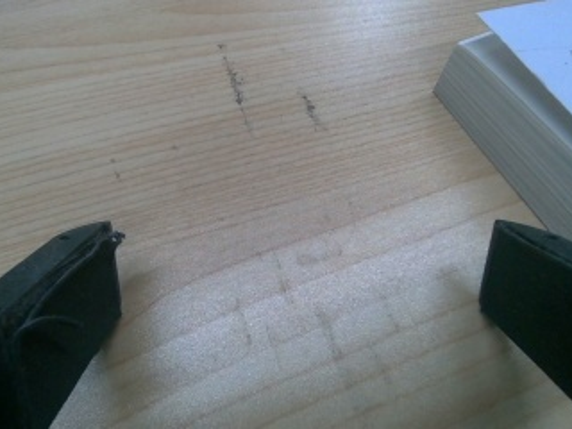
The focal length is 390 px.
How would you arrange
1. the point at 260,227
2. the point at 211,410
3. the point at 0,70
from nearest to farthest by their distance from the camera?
the point at 211,410
the point at 260,227
the point at 0,70

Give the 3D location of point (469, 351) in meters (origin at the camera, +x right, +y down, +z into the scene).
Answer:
(0.043, 0.033, 0.095)

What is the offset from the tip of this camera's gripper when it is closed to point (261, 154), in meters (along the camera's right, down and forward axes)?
(-0.009, -0.026, 0.005)

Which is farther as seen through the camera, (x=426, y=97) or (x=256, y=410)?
(x=426, y=97)

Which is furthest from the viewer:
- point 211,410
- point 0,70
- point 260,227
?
point 0,70

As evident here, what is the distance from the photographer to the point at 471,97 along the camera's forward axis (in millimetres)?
120

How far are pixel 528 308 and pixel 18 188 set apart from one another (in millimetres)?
133

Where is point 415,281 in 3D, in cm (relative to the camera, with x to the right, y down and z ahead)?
(3.3, 1.7, 10.2)

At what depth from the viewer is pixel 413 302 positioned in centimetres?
10.0

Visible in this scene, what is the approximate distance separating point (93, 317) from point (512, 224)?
0.087 meters

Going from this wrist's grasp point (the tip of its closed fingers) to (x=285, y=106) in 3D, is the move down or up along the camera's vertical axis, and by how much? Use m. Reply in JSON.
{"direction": "up", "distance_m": 0.043}

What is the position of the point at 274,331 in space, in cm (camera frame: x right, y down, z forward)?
(-0.3, 2.9, 9.5)

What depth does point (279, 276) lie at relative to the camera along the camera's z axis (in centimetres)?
10.1

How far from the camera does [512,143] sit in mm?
112

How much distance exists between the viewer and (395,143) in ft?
0.403

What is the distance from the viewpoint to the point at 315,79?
0.134 m

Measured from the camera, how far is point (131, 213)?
107mm

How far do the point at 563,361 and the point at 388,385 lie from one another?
0.113 ft

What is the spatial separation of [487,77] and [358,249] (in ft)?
0.198

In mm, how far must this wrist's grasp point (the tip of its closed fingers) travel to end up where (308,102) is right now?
47

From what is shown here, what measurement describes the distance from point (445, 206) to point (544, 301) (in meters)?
0.043

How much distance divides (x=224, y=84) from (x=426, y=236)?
0.265 ft

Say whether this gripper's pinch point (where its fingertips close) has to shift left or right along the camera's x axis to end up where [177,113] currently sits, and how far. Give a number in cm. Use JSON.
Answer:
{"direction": "left", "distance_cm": 3.7}

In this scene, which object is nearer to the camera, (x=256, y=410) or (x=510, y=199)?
(x=256, y=410)

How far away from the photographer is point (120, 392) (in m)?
0.087

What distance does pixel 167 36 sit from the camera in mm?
141

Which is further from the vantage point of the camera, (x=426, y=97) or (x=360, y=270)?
(x=426, y=97)
